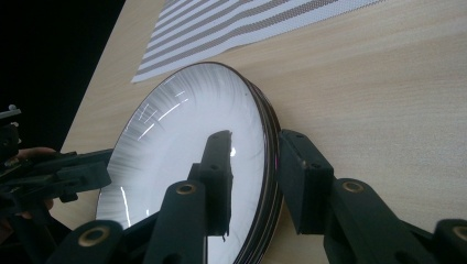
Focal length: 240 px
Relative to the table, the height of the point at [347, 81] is 0.0 inches.
